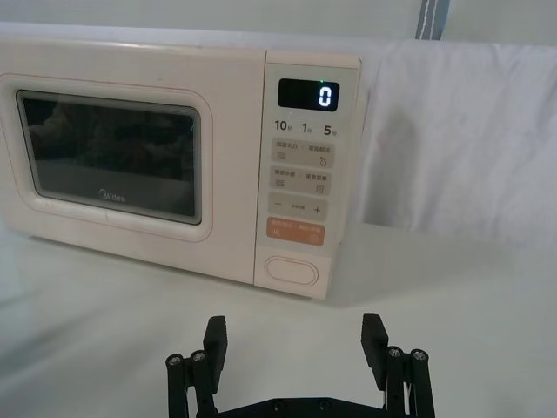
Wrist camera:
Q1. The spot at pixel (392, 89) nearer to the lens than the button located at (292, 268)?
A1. Nope

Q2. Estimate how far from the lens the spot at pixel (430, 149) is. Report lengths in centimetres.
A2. About 61.1 centimetres

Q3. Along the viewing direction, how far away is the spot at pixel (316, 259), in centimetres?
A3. About 35.3 centimetres

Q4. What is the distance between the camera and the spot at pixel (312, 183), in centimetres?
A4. About 32.4 centimetres

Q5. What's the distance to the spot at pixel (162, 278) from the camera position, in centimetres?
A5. About 40.4 centimetres

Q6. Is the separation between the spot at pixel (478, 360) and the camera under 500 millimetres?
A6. Yep

